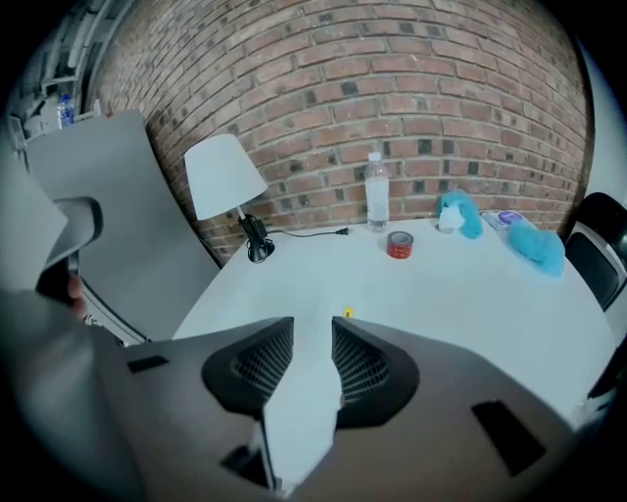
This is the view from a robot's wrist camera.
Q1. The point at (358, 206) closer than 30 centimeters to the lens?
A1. nope

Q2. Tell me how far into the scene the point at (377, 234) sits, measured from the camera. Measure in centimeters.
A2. 42.0

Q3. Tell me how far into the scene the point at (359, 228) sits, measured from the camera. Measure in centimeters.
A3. 46.7

